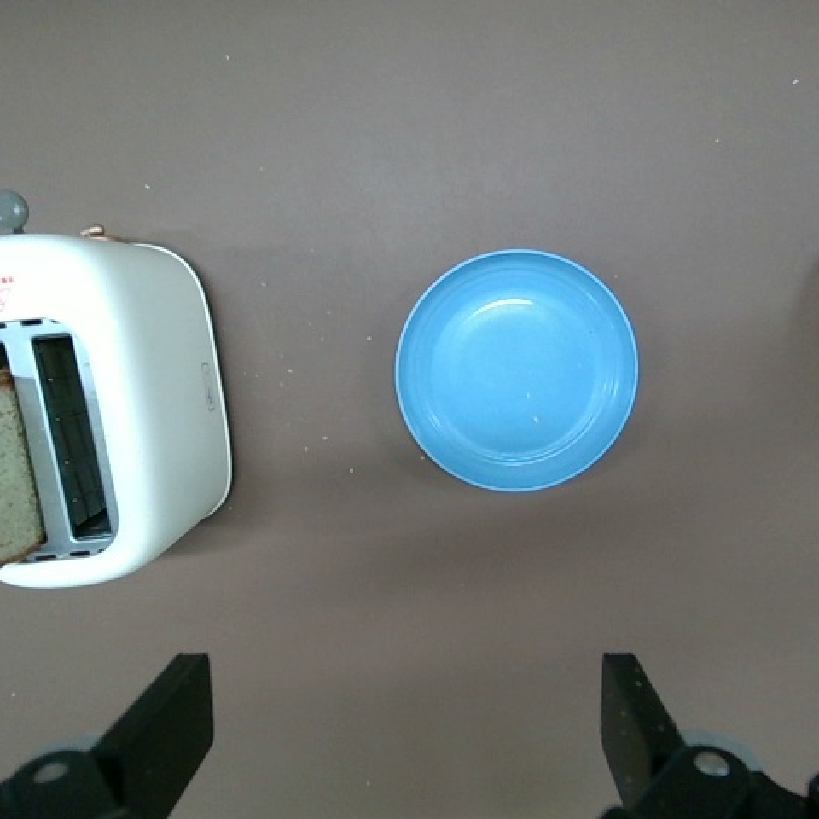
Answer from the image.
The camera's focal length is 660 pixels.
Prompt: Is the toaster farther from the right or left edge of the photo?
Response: Right

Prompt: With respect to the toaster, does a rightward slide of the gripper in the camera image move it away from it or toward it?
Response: Away from it

